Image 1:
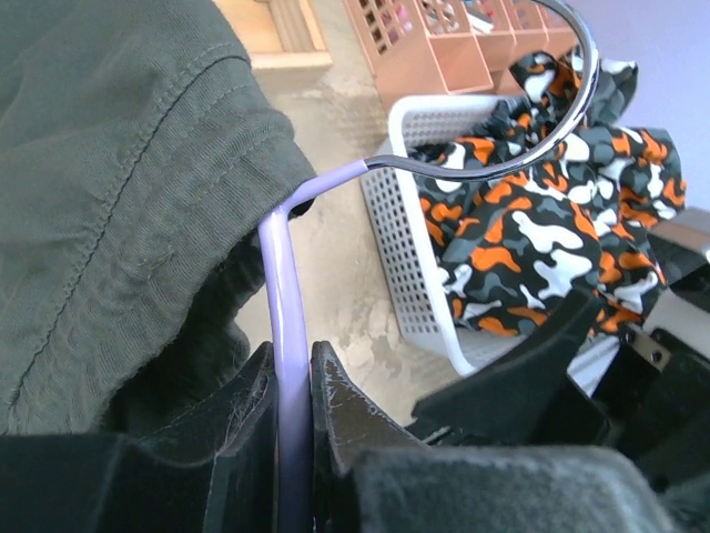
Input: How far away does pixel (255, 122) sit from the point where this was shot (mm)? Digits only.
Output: 125
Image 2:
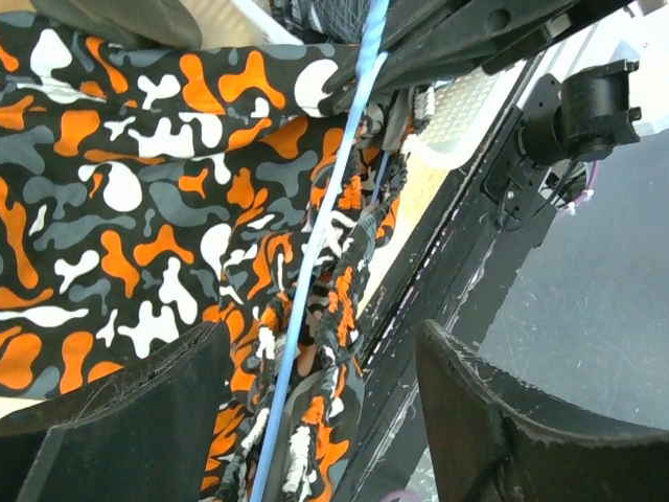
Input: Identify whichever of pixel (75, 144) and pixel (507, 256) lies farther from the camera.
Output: pixel (507, 256)
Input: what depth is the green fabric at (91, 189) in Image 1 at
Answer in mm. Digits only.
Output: 137
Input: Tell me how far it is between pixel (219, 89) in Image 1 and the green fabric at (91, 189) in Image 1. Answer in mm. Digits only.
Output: 50
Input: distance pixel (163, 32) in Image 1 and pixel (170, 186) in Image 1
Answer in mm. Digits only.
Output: 48
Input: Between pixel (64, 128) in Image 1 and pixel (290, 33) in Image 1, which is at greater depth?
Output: pixel (290, 33) in Image 1
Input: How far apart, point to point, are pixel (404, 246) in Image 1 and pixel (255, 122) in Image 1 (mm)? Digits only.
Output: 339
